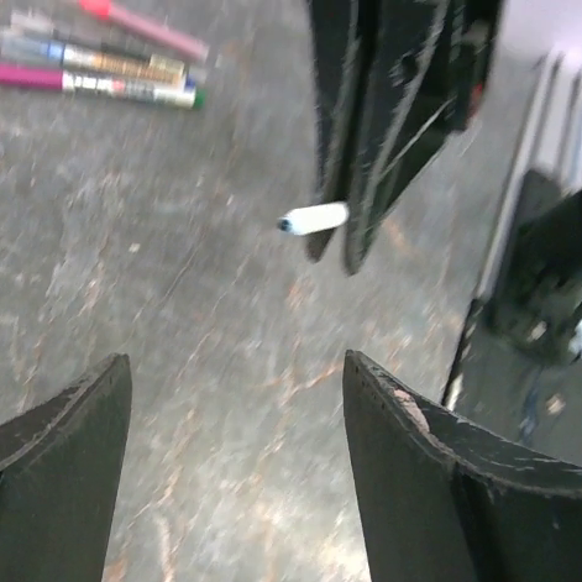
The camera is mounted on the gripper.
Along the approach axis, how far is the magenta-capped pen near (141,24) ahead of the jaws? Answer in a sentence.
Along the gripper's pointing direction, the magenta-capped pen near (141,24) lies ahead of the fingertips by 34.1 cm.
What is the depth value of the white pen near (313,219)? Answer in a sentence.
The depth at the white pen near (313,219) is 18.2 cm.
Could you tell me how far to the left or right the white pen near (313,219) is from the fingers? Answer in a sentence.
Taken left-right from the claw, the white pen near (313,219) is located 2.6 cm to the right.
